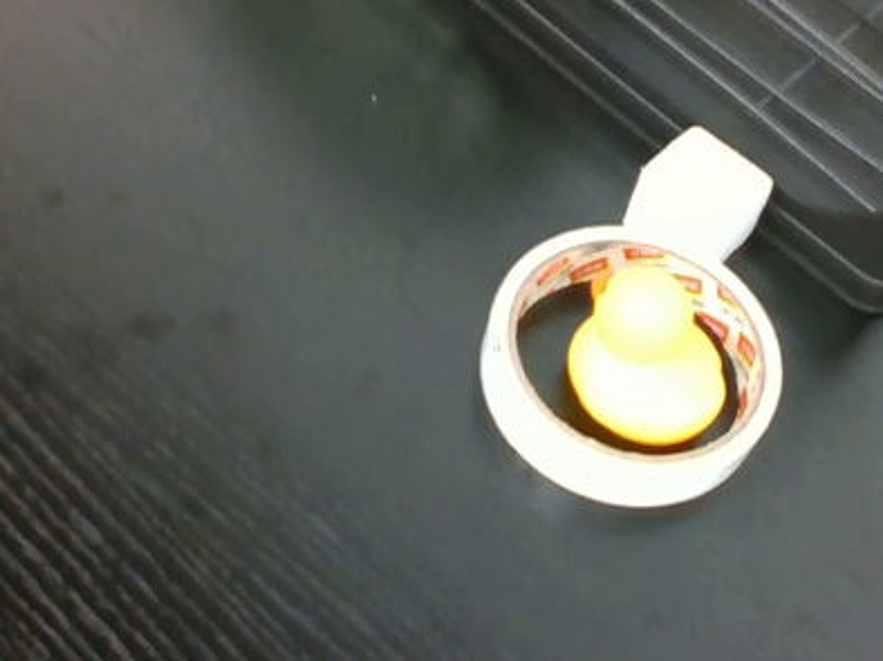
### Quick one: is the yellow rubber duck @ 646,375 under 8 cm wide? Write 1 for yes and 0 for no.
1

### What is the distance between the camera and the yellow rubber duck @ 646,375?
approximately 41.0 cm

